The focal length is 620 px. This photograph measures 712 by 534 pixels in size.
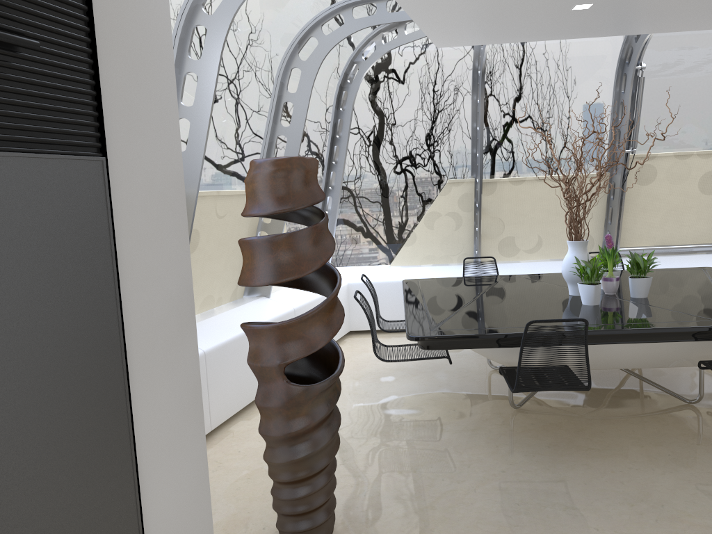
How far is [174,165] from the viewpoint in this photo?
88.8 inches

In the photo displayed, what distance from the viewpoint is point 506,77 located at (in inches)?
264

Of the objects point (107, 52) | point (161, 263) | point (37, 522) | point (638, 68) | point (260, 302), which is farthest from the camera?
point (638, 68)

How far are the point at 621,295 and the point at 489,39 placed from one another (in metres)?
2.41

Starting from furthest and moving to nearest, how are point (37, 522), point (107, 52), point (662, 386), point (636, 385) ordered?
point (636, 385) > point (662, 386) > point (107, 52) > point (37, 522)

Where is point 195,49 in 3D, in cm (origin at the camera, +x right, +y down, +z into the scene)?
(-108, -147, 416)

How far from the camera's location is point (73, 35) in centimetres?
178

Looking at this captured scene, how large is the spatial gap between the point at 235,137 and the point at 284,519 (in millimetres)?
3103

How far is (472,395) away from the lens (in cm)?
491

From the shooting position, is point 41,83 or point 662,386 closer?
point 41,83

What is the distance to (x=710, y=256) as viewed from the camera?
7092 mm

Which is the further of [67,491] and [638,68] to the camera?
[638,68]

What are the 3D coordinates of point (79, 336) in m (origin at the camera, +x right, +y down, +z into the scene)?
(-0.80, 0.20, 1.77)

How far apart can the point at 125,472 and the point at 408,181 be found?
18.7 feet

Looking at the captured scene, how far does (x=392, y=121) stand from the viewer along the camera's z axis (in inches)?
274

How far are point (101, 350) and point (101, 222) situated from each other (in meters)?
0.39

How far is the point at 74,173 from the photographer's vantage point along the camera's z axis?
176 centimetres

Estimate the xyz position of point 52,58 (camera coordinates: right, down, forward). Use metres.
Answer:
(-0.84, -0.58, 1.71)

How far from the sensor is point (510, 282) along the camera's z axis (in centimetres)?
568

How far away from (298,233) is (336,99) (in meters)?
4.43

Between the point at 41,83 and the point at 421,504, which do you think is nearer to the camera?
the point at 41,83

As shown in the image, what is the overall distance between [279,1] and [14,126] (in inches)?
137

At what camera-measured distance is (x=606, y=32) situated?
5260 millimetres
